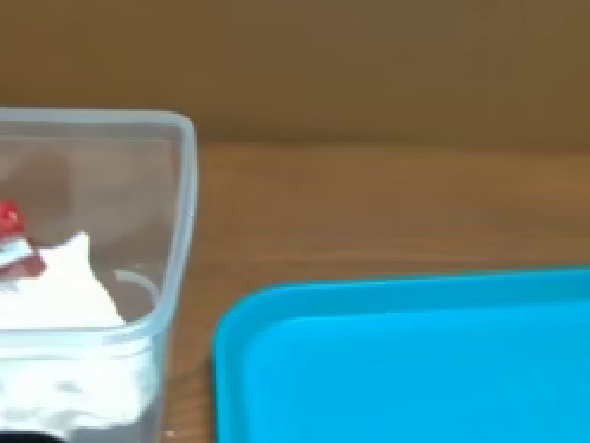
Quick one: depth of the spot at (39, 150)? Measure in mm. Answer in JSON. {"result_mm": 427}
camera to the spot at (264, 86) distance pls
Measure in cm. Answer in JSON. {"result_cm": 60.2}
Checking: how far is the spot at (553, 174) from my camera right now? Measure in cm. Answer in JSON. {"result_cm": 59.8}
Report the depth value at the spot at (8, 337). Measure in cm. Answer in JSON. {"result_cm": 28.0}
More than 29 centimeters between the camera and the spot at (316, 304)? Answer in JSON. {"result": true}
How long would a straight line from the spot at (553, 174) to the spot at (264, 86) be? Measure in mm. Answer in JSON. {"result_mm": 237}
